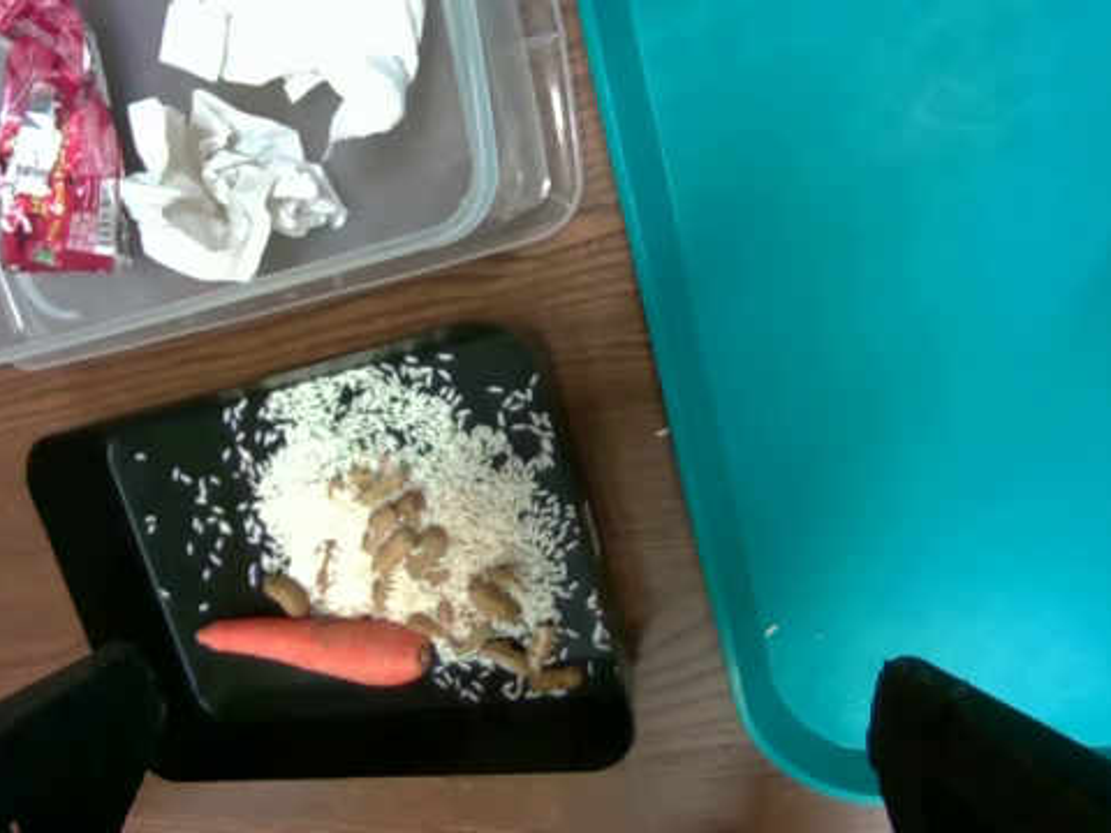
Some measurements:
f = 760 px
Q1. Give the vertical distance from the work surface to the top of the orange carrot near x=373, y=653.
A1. Roughly 2.3 centimeters.

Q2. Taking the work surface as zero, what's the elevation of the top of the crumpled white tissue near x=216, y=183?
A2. Roughly 6.0 centimeters.

